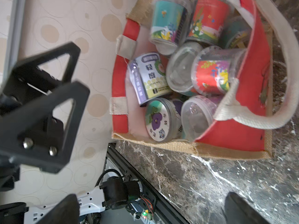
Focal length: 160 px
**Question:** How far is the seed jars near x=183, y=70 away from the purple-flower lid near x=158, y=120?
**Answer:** 97 mm.

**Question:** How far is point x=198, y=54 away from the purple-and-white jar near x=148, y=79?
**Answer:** 99 mm.

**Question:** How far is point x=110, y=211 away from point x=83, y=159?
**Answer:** 261 mm.

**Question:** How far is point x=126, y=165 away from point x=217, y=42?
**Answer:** 565 mm.

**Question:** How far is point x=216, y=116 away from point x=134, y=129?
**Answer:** 191 mm.

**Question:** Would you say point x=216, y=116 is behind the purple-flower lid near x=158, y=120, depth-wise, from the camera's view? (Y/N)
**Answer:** N.

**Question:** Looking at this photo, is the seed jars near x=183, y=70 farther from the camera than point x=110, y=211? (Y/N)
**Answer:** N.

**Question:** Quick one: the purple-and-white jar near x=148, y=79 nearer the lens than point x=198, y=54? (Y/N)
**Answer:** N.

